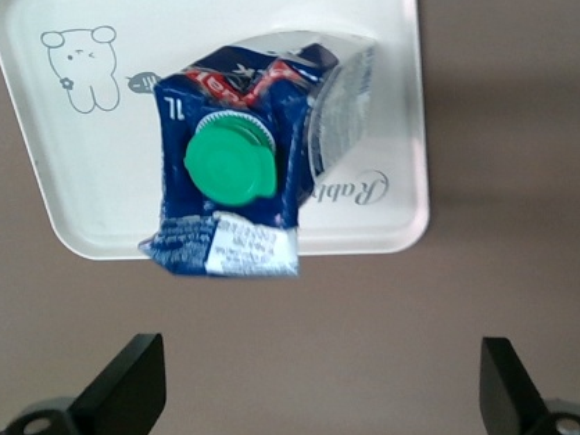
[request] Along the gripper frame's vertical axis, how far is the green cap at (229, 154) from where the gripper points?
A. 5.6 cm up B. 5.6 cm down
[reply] A
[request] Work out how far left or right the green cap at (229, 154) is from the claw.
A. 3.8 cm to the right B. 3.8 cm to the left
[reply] B
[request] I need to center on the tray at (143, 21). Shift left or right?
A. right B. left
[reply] B
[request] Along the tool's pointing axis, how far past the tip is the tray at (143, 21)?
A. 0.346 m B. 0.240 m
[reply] B
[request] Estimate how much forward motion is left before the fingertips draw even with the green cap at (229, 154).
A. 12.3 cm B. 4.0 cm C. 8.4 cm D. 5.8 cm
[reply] B
